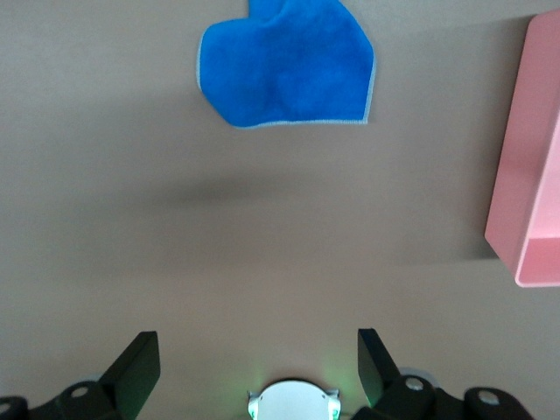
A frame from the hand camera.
Moving straight along its axis, the tool tip reaches the level of the pink bin at 523,218 after 24.5 centimeters.
In the plane perpendicular to the gripper's axis, the tool must move to align with the blue cloth at 294,63 by 2.9 centimeters right and 21.2 centimeters up.
Counting only the direction the gripper points, the blue cloth at 294,63 is ahead of the jaw tips by 28.0 centimeters.
The sideways and vertical offset from the gripper's axis to the pink bin at 523,218 is 30.7 centimeters right and 2.3 centimeters up.
